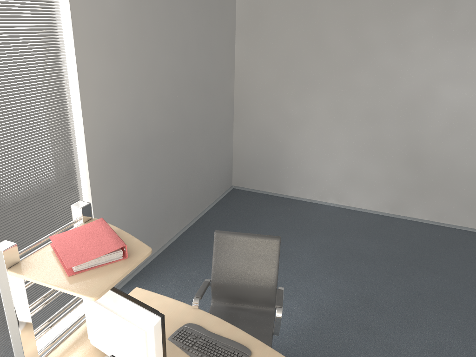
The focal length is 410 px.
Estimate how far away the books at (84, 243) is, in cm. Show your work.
Opposite edges: (57, 257), (118, 235)
Actual span ≈ 30.0 cm
Span in the image = √((118 - 57)² + (257 - 235)²) = 65 px
Distance = focal length × actual span / span in the image = 410 × 30.0 / 65 = 189.2 cm
